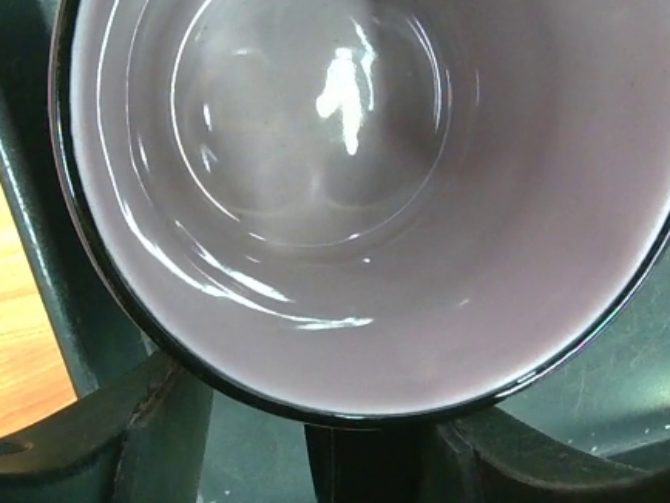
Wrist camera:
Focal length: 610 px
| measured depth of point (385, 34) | 13.4 centimeters |
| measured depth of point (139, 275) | 8.7 centimeters |
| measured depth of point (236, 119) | 13.0 centimeters |
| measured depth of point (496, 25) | 11.9 centimeters |
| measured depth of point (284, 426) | 18.1 centimeters |
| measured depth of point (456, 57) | 13.0 centimeters |
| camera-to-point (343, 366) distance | 9.8 centimeters |
